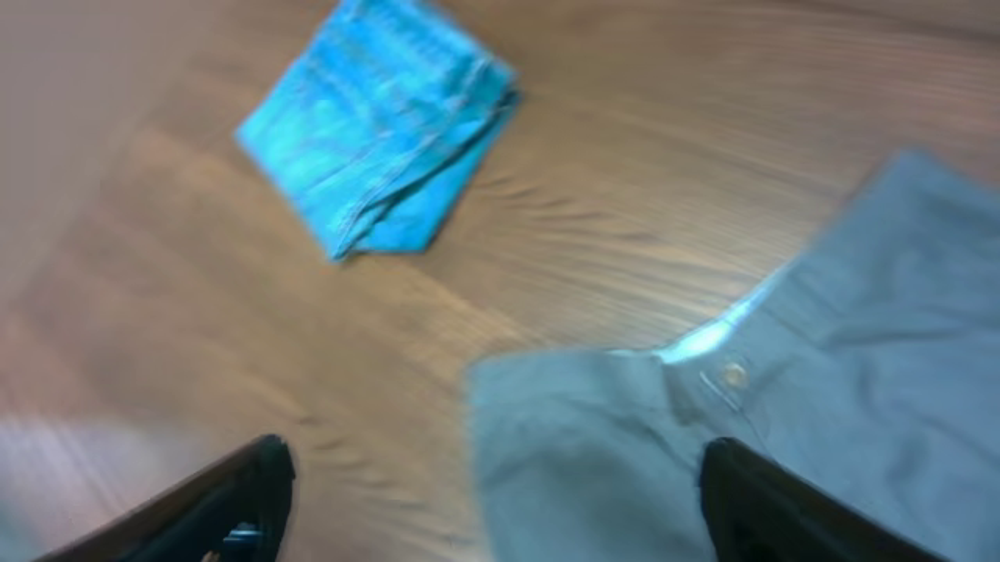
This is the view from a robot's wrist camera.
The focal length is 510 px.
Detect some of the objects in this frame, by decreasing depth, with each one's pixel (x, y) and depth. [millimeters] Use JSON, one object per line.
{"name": "blue folded cloth", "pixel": [380, 125], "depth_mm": 492}
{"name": "gray pants", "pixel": [867, 367], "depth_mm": 348}

